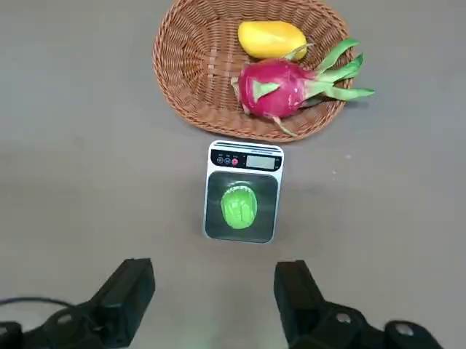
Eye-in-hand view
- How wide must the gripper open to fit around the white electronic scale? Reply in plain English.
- Looks like 14.4 cm.
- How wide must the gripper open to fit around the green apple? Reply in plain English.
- Looks like 6.5 cm.
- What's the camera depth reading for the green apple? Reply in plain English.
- The green apple sits about 49.3 cm away.
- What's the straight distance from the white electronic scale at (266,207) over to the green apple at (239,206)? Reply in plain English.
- That's roughly 9.1 cm.
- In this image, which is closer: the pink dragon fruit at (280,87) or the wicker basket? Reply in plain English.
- The pink dragon fruit is closer.
